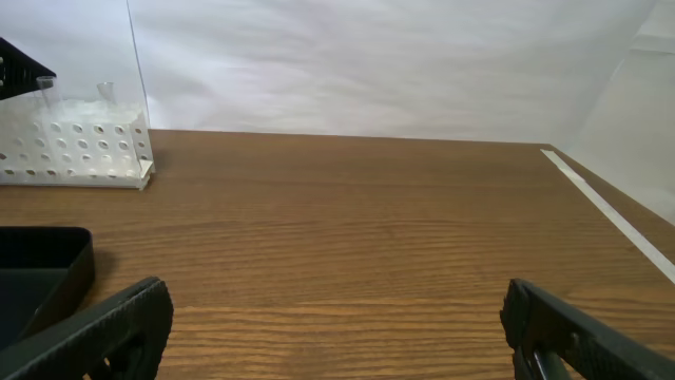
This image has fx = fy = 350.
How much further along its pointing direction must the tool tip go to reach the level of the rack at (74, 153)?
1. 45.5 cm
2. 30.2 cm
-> 2. 30.2 cm
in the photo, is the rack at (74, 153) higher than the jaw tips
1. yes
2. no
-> 1. yes
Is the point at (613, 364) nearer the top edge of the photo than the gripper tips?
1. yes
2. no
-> 2. no
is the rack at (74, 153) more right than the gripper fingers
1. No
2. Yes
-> 1. No
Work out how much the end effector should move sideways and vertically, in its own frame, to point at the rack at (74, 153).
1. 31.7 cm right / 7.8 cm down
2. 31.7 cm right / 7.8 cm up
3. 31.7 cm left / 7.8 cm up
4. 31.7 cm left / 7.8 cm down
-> 4. 31.7 cm left / 7.8 cm down
